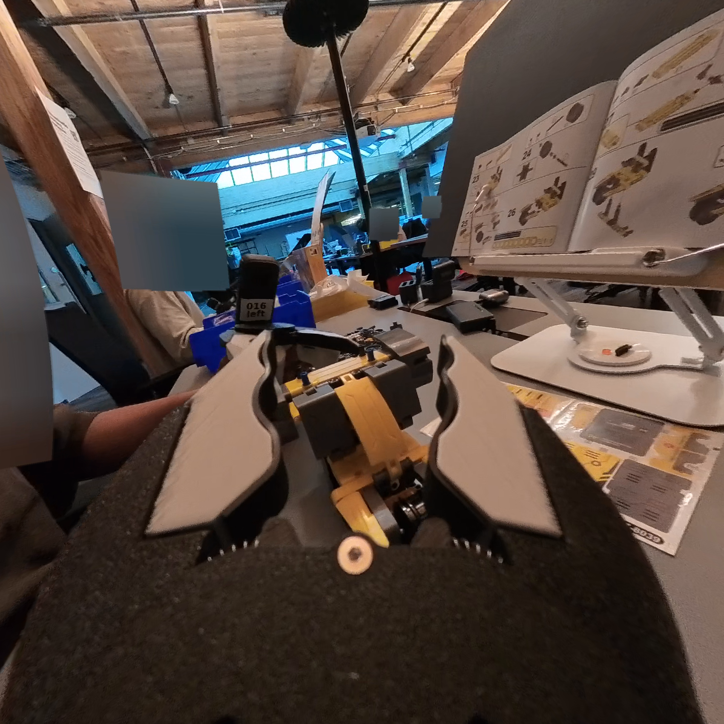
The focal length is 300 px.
For this image, determine the depth of the surface at (x=164, y=36). Use cm.
331.6 centimetres
From where this photo was taken, how far away is the surface at (x=267, y=96)? Use cm.
497.8 centimetres
Estimate the distance that separates the surface at (x=267, y=96) and the surface at (x=164, y=36). Use cm.
194.2 centimetres
